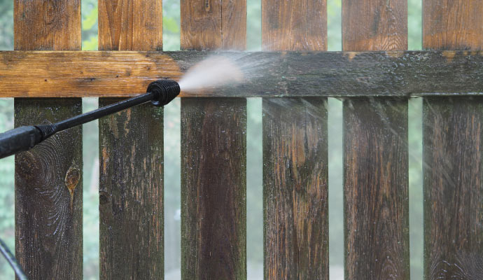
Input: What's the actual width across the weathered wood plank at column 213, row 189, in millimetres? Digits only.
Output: 118
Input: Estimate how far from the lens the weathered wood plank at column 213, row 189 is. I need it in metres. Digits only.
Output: 0.83
